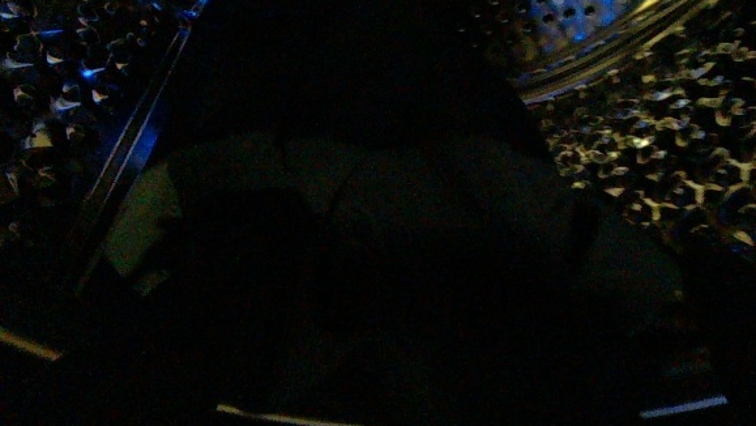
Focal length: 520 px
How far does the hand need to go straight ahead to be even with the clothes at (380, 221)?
0.095 metres
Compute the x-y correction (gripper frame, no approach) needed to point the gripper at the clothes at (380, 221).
left: 0.025 metres, down: 0.069 metres
